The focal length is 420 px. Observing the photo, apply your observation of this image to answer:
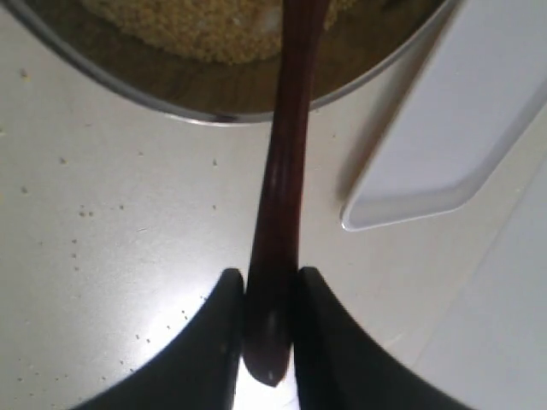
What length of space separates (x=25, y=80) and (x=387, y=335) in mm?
641

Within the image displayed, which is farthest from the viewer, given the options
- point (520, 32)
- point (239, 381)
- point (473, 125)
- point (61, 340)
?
point (239, 381)

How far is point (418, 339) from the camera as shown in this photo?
0.815 m

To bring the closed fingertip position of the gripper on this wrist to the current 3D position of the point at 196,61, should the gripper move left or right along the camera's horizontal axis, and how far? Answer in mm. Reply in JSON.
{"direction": "left", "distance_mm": 21}

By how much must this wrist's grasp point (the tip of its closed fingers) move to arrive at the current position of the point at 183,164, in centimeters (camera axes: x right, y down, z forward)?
(-4.2, -4.3, 8.2)

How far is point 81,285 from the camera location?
8.65 inches

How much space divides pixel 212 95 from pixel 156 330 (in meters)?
0.222

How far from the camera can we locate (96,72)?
0.087m

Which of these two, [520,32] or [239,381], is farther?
[239,381]

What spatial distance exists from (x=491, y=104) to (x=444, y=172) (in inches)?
2.67

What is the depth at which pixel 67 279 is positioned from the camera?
21.1 cm

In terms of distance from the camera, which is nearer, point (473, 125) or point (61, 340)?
point (61, 340)

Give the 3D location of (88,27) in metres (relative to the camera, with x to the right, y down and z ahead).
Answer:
(-0.040, -0.035, 0.093)

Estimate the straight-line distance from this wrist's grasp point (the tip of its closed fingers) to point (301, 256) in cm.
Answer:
21.4

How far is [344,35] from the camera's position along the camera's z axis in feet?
0.430

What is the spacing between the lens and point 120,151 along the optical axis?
179 millimetres

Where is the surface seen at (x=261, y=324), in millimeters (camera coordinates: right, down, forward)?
(-2, 34, 105)

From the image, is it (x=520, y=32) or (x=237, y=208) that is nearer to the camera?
(x=237, y=208)

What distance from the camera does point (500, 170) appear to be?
451 mm

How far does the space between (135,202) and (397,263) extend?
34.5 centimetres

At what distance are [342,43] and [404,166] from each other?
0.210 m

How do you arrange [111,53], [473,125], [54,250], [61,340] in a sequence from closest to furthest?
1. [111,53]
2. [54,250]
3. [61,340]
4. [473,125]

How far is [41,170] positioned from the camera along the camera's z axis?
165mm

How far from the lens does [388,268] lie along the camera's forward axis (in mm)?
461

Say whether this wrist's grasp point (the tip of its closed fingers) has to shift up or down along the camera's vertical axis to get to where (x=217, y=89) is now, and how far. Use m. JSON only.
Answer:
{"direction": "up", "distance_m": 0.059}

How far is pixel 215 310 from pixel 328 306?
0.025 meters

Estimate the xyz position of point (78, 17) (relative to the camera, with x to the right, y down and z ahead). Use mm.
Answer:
(-42, -37, 92)
